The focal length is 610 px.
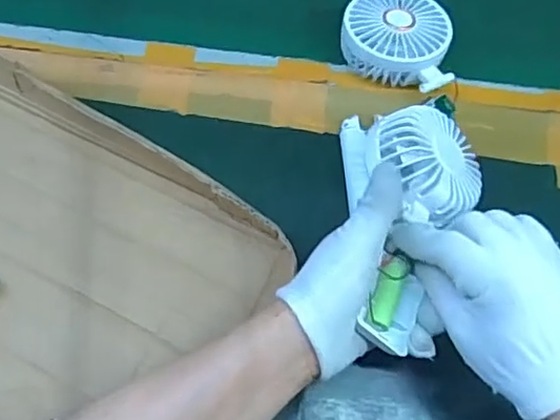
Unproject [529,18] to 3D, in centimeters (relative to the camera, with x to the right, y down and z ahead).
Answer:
(28.1, -22.1, 69.9)

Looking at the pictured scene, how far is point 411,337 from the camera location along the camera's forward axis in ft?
1.296

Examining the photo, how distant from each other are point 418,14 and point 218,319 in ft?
0.983

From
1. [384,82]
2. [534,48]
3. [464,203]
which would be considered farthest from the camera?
[534,48]

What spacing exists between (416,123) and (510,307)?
0.150 meters

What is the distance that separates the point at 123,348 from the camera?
43.5cm

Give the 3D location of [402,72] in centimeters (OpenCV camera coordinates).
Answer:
(9.9, -11.4, 49.8)

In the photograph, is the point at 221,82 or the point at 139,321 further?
the point at 221,82

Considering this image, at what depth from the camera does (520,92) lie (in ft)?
1.717

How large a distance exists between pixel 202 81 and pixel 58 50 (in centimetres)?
13.3

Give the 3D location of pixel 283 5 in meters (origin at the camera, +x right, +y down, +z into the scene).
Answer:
(0.003, -0.201, 0.578)

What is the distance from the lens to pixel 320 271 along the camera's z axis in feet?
1.204

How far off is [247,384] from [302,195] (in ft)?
0.561

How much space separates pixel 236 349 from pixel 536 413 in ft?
0.525

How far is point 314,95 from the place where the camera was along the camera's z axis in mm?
515

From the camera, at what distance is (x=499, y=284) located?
347 millimetres

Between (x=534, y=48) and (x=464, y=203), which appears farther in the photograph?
(x=534, y=48)

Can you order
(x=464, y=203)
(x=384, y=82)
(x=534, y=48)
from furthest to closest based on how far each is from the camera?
1. (x=534, y=48)
2. (x=384, y=82)
3. (x=464, y=203)

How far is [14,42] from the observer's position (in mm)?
511

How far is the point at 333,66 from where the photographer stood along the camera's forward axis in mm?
526

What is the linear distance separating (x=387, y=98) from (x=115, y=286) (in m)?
0.267

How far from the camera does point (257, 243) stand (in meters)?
0.461

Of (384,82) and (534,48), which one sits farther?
(534,48)
